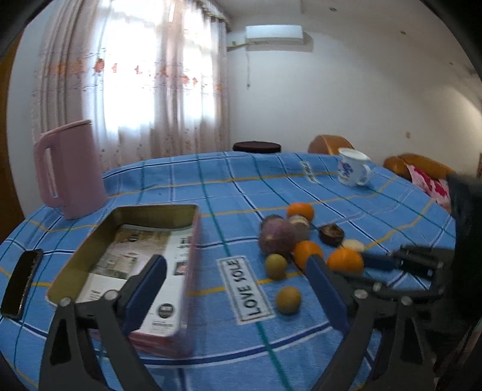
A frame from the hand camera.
From the camera's point of view, which is nearer: the large purple fruit or the orange at (343, 260)?
A: the orange
B: the large purple fruit
A: the orange

how wide is the large purple fruit, more than 70 mm?
A: Yes
B: No
B: No

Tell me the distance from the viewpoint to the white mug.
A: 881 mm
B: 445 mm
B: 445 mm

